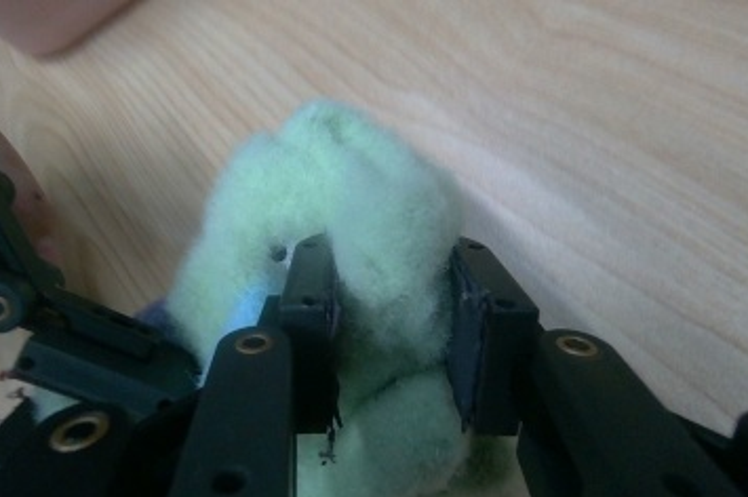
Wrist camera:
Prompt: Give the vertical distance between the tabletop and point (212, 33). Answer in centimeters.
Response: approximately 0.0 centimetres

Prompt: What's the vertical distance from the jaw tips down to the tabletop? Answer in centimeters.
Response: approximately 2.2 centimetres

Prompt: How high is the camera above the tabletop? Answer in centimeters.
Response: approximately 12.5 centimetres

